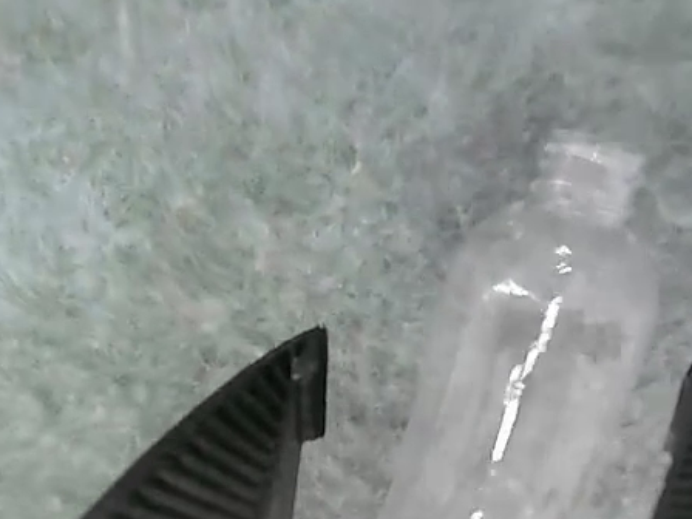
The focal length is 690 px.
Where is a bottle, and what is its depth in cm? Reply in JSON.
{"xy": [538, 349], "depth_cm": 17.3}
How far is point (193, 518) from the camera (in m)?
0.088
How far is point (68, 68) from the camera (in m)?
0.148
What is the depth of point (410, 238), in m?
0.163
